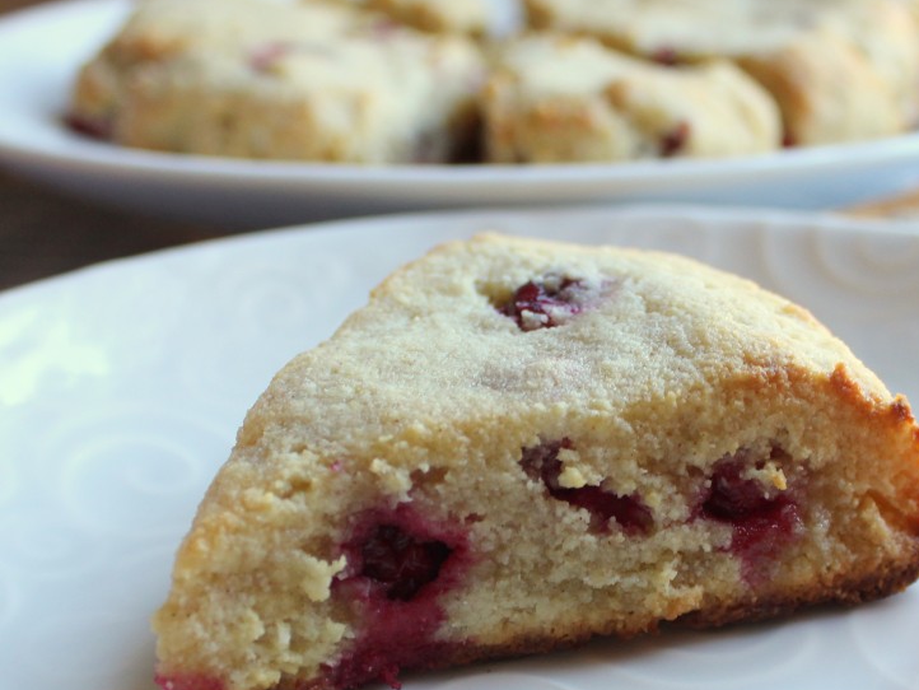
Prompt: Give the depth of the wedge-shaped scone at column 539, row 476 relative to the camera.
Response: around 26.9 cm

Prompt: For this image, determine the depth of pixel column 281, row 329.
Response: around 32.7 cm

Prompt: Say which is nearer to the lens: pixel column 386, row 540 or pixel column 850, row 280.
Response: pixel column 386, row 540

Prompt: How far would I have to move to get from pixel column 367, row 341 to the wedge-shaped scone at column 539, row 476 in a straight line?
Response: around 3.3 cm

